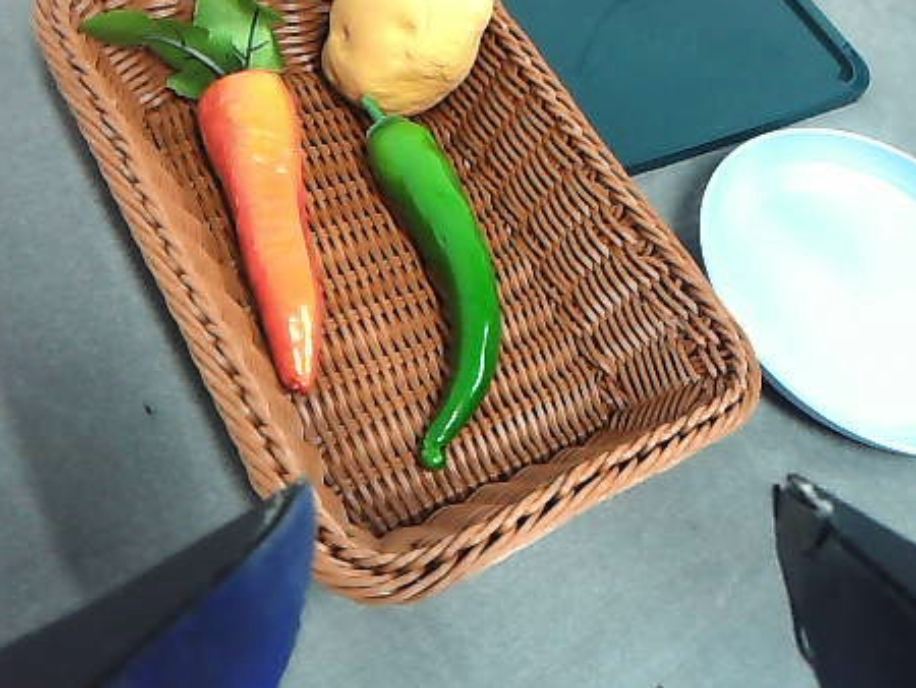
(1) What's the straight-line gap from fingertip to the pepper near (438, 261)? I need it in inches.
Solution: My estimate: 10.8 in.
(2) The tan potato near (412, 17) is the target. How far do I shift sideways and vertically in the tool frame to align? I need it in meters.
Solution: The alignment correction needed for the tan potato near (412, 17) in the gripper's own frame is 0.060 m to the left and 0.055 m up.
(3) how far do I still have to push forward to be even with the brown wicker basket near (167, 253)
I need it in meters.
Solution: 0.205 m forward.
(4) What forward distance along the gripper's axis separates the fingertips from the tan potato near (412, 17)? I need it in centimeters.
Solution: It's 31.5 cm.
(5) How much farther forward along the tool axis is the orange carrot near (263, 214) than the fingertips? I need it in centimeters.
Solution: I'd say 25.1 cm.
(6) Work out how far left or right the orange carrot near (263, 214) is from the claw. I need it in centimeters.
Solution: 11.3 cm to the left to line up with the orange carrot near (263, 214).
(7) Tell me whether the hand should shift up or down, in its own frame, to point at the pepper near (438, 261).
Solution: For pointing at the pepper near (438, 261), the required vertical shift in the end effector's frame is down.
